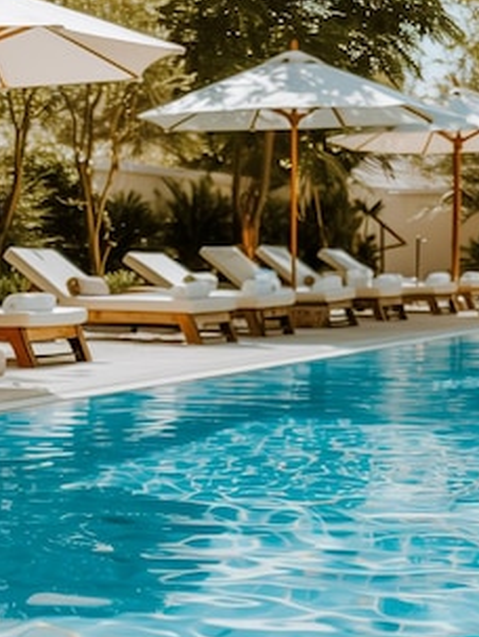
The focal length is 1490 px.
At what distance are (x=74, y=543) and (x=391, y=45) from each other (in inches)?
772

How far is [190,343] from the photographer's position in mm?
14865

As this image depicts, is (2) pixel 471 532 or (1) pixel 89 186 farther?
(1) pixel 89 186

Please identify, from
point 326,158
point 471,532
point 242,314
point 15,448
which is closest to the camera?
point 471,532

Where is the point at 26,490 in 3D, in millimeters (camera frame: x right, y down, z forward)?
(-963, 778, 6680)

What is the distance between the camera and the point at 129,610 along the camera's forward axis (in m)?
4.64

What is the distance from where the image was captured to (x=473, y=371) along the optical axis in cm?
1272

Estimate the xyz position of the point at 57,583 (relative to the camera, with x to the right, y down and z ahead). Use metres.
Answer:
(-0.61, 0.89, 4.98)

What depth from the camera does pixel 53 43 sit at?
464 inches

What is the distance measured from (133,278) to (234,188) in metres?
3.55

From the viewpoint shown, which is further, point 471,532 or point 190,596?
point 471,532

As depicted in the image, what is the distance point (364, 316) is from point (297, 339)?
5.05m

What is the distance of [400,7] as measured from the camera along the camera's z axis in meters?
24.1

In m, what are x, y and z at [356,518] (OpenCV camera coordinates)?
(0.48, 0.82, 6.13)

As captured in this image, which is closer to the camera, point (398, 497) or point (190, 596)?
point (190, 596)

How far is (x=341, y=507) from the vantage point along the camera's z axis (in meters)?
6.36

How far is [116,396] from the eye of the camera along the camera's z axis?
10441 millimetres

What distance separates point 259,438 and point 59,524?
8.47ft

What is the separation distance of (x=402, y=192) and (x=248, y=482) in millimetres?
22226

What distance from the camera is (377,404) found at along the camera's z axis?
10.1 metres

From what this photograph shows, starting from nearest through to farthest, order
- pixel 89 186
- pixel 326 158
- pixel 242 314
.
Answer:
pixel 242 314 → pixel 89 186 → pixel 326 158

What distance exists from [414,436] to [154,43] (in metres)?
4.11

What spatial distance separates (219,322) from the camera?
15.3 meters
